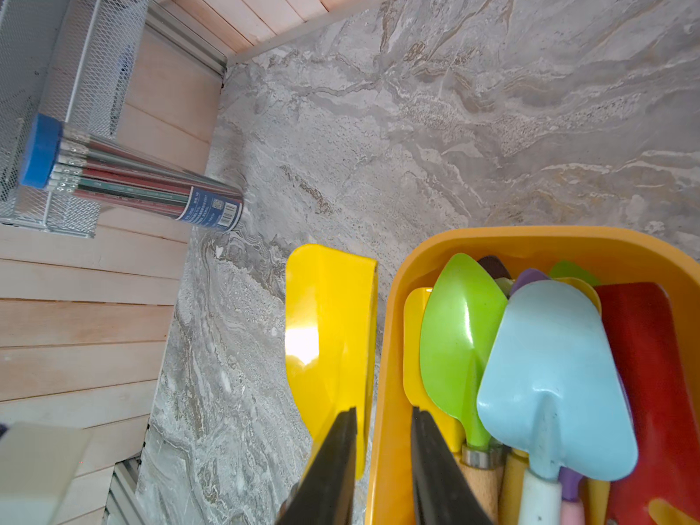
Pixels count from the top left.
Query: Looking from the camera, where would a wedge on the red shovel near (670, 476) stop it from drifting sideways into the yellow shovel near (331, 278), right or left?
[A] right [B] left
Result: B
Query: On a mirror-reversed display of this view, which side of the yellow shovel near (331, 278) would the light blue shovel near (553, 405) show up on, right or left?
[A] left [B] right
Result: A
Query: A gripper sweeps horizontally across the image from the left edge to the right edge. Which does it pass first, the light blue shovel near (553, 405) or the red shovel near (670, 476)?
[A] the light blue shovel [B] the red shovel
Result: A
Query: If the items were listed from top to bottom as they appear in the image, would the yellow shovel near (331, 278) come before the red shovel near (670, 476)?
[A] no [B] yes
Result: B
